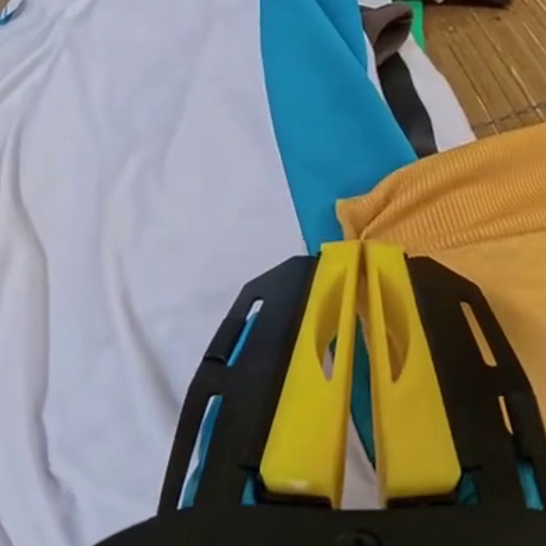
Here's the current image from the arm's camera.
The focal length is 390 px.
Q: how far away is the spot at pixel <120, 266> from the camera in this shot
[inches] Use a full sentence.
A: Looking through the camera, the spot at pixel <120, 266> is about 8 inches away.
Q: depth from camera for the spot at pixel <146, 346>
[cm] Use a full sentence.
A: The spot at pixel <146, 346> is at a depth of 19 centimetres.
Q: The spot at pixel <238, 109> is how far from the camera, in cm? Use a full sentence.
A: The spot at pixel <238, 109> sits 19 centimetres from the camera.
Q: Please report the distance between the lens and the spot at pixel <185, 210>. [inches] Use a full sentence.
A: The spot at pixel <185, 210> sits 8 inches from the camera.
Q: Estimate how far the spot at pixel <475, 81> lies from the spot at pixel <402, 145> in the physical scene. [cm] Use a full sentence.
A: The straight-line distance between the spot at pixel <402, 145> and the spot at pixel <475, 81> is 12 centimetres.
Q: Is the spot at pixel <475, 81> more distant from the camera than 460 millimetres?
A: no
